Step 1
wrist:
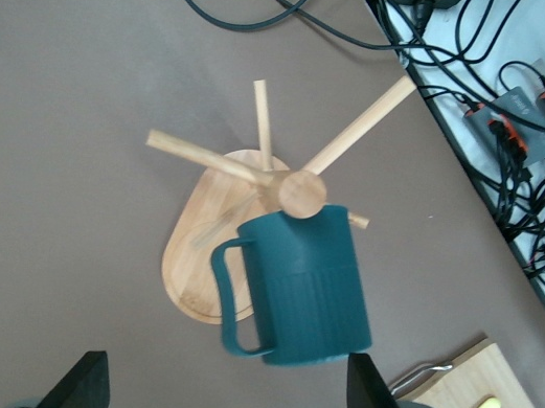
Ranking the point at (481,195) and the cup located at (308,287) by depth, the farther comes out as the point at (481,195).
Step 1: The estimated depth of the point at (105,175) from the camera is 47.2 cm.
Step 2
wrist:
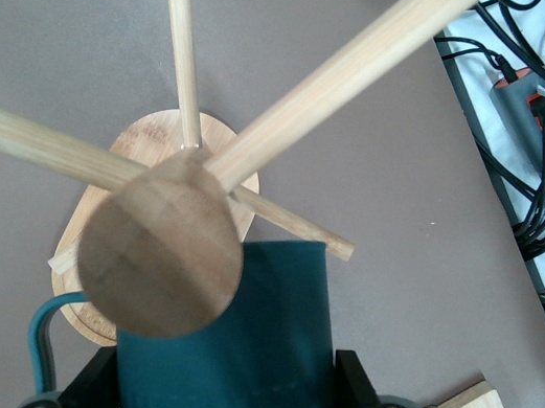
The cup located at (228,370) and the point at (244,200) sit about 10.4 cm from each other.
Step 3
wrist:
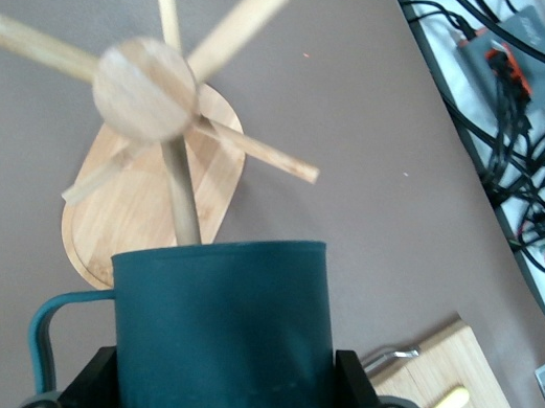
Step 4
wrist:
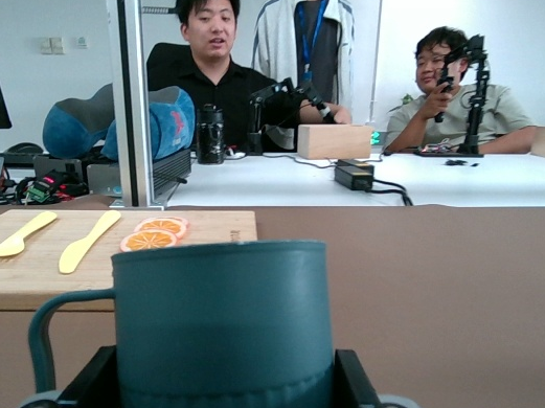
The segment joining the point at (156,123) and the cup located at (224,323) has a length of 69.2 cm.
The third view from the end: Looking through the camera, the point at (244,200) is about 20.1 cm away.
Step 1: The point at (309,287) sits 25.3 cm from the camera.
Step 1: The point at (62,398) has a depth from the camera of 11.2 cm.
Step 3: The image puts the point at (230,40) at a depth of 12.8 cm.
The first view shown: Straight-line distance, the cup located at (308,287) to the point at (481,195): 38.0 cm.
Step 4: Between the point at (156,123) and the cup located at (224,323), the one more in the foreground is the cup located at (224,323).
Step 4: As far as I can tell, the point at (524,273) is 40.9 cm from the camera.
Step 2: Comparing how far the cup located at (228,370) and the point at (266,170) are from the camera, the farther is the point at (266,170).
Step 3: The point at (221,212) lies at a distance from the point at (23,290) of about 20.8 cm.
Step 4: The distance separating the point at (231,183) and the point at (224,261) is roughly 74.6 cm.
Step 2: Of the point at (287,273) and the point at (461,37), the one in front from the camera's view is the point at (287,273).
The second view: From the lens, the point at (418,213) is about 38.1 cm away.
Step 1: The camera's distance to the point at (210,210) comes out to 48.1 cm.
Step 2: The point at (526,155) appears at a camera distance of 38.8 cm.
